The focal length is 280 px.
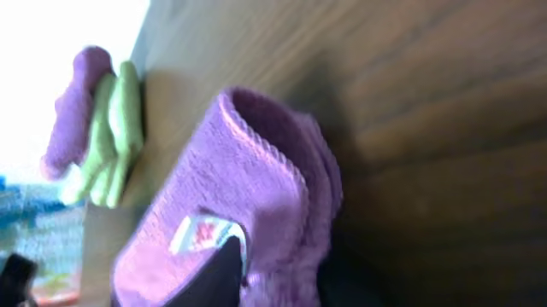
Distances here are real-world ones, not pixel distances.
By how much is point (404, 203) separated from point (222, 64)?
13.3cm

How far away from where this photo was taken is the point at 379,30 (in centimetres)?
8.5

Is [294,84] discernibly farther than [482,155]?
Yes

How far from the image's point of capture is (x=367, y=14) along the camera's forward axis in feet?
0.292

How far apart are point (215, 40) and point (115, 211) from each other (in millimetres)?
327

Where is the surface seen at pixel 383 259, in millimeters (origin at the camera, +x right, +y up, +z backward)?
(31, -30, -77)

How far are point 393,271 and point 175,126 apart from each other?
0.642 ft

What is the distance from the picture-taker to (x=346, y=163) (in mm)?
90

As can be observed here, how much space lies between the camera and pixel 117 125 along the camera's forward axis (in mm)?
297

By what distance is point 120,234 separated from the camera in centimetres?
35.8

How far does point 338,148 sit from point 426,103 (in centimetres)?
3.0

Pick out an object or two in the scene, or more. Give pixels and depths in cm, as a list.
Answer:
- white tag [201,232]: 10.8 cm
- cloth [256,170]: 8.7 cm

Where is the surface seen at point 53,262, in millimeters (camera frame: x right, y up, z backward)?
(-686, -347, -865)

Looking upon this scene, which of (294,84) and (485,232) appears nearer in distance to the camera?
(485,232)

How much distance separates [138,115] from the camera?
0.314 metres

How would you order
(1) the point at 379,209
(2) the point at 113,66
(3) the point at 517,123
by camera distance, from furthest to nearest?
(2) the point at 113,66 → (1) the point at 379,209 → (3) the point at 517,123

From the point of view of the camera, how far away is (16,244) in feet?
2.767

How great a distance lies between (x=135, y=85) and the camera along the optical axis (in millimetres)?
331
